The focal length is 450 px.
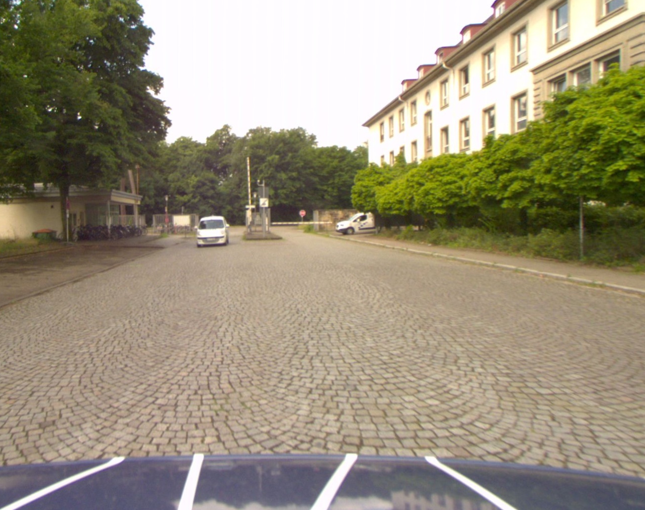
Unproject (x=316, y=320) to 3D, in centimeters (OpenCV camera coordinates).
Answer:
(-19, 106, 774)

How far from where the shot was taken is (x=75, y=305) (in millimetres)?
8564

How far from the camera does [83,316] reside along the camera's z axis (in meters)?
7.40

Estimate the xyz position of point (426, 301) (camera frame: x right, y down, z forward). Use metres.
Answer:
(1.82, 0.88, 9.62)

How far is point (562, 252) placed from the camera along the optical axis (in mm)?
15753

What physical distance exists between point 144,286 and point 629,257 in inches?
486

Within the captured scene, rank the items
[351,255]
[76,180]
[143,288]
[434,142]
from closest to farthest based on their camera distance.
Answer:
[143,288] → [351,255] → [76,180] → [434,142]

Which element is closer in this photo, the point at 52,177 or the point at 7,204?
the point at 52,177

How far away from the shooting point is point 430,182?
23998 mm

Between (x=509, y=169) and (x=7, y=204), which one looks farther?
(x=7, y=204)

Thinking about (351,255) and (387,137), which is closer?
(351,255)

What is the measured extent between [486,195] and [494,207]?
3.40 feet

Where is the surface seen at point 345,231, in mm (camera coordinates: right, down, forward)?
(1431, -1970, 39944)

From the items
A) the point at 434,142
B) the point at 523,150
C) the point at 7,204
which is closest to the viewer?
the point at 523,150

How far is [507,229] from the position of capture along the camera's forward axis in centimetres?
2291

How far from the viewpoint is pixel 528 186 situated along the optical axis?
17.3 m

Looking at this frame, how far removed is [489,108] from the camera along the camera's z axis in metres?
30.0

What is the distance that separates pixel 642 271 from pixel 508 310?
5.79 m

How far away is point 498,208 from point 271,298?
12.6 meters

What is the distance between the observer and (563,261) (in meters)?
15.4

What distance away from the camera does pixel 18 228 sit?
97.3ft

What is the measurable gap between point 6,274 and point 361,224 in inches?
1202

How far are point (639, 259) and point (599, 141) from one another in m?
3.60
